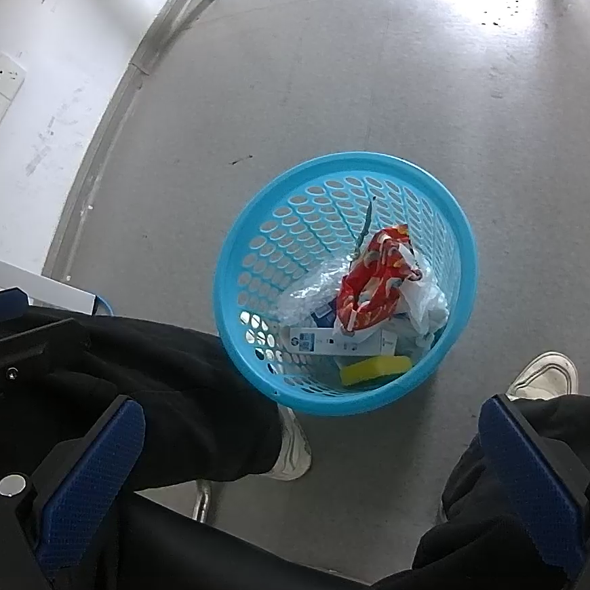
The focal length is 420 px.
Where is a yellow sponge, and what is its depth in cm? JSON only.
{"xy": [387, 365], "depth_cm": 43.2}
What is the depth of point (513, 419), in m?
0.090
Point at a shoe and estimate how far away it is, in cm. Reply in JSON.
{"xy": [549, 377], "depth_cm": 43.7}
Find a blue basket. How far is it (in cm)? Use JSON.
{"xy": [308, 218], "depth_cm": 47.5}
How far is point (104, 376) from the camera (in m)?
0.268
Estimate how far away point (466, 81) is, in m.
0.652
